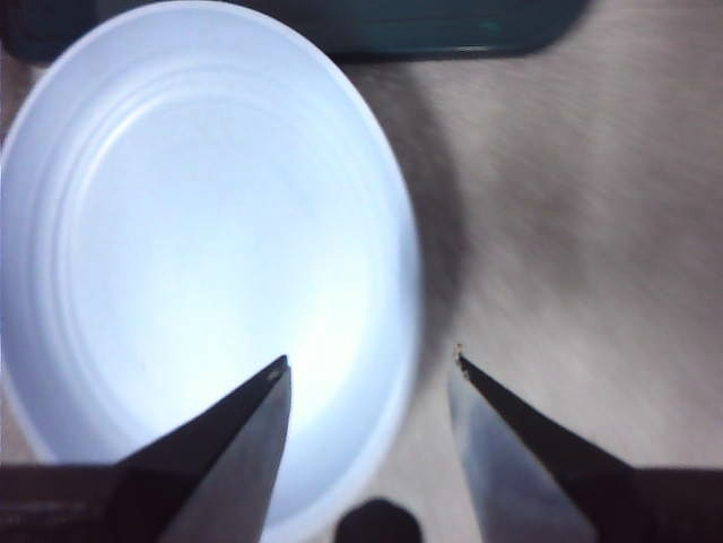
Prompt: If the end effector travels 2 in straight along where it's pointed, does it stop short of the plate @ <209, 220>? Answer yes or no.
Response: Yes.

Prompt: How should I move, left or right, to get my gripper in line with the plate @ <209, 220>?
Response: left

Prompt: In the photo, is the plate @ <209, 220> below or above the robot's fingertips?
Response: Above.

